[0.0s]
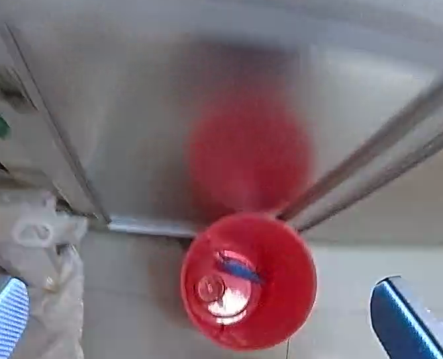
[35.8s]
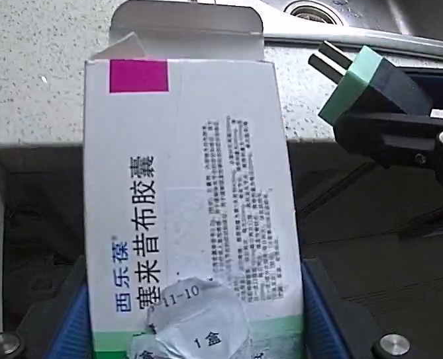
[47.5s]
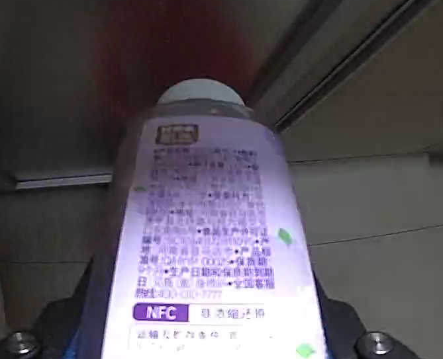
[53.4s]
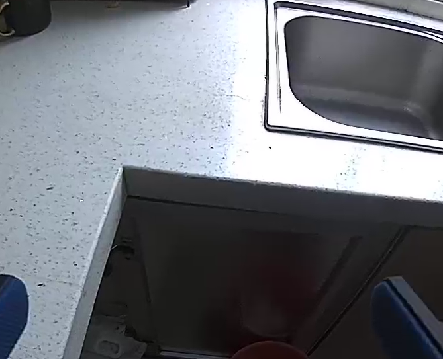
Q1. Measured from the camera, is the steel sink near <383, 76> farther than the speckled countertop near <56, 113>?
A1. Yes

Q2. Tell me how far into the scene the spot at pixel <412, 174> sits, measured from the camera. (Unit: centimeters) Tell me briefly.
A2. It's roughly 43.1 cm from the lens.

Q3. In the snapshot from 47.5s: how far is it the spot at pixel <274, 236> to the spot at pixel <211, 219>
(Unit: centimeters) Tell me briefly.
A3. The distance is about 1.5 cm.

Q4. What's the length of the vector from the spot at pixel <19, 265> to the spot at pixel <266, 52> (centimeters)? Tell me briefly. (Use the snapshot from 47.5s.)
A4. The distance is about 55.0 cm.

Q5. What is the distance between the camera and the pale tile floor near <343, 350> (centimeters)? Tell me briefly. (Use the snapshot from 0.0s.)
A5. Roughly 82.3 cm from the viewpoint.

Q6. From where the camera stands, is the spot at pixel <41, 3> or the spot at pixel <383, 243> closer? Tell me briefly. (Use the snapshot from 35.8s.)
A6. The spot at pixel <41, 3> is closer.

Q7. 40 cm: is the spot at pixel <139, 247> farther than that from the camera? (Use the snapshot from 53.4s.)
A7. Yes

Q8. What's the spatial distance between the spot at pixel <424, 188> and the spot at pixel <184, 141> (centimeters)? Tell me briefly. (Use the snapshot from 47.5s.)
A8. That's roughly 85.1 cm.

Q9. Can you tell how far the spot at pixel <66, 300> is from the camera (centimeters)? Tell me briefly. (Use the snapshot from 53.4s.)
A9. That's 30.8 cm.

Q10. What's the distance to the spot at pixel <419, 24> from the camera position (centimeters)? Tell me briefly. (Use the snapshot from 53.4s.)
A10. I'd estimate 73.7 cm.

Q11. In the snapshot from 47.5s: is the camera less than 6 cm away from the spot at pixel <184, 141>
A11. No

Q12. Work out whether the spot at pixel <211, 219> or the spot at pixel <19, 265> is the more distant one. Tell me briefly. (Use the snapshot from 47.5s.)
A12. The farther one is the spot at pixel <19, 265>.

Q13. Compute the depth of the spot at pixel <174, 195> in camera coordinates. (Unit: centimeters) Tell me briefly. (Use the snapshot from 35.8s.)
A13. Depth: 9.8 cm.

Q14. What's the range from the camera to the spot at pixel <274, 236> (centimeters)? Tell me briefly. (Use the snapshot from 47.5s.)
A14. Estimated at 8.9 cm.

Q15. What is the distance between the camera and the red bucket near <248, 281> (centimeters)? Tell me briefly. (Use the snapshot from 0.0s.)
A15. Depth: 77.0 cm.

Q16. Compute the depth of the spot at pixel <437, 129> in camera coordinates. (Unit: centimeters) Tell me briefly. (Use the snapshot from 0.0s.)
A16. It's about 31.4 cm away.

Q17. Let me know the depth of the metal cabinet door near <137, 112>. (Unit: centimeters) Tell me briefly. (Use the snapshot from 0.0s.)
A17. It's 31.2 cm away.

